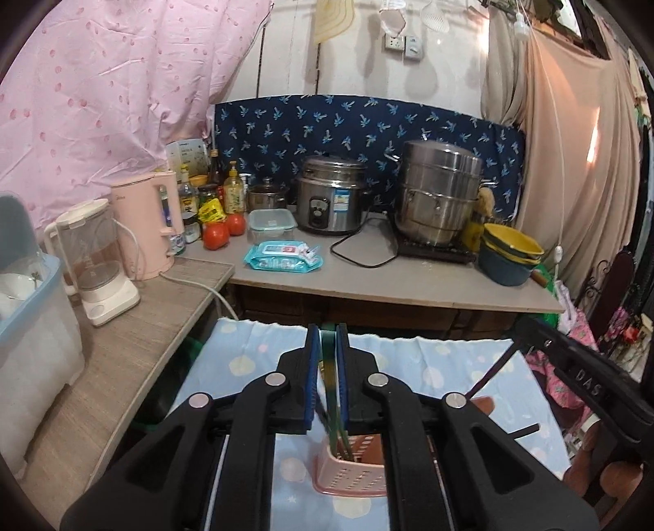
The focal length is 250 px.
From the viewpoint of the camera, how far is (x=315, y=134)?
3.130 ft

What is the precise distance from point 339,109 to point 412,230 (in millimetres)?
583

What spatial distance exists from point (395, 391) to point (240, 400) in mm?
47

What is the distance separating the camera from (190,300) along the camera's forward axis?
46.2cm

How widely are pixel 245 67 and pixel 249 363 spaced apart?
4.141 feet

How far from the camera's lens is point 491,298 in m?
0.602

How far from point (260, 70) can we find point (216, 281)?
3.401 feet

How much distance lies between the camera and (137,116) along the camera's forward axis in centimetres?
50.2

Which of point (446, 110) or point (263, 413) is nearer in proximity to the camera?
point (263, 413)

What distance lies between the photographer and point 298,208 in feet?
2.826

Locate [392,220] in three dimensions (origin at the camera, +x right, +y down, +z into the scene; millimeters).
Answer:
(247, -171, 928)

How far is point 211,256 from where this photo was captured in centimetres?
67.8

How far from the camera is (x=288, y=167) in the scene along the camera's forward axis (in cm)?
105.6

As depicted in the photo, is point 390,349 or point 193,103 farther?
point 193,103

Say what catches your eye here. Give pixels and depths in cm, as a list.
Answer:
- counter (408, 281): 65.2 cm
- pink kettle (147, 220): 46.1 cm
- blue patterned cloth (254, 360): 40.0 cm
- pink perforated utensil holder (351, 478): 17.8 cm
- rice cooker (331, 200): 79.1 cm

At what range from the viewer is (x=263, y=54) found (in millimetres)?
860

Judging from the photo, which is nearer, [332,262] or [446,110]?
[332,262]

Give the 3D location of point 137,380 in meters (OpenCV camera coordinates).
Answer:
(-0.292, 0.177, 0.273)
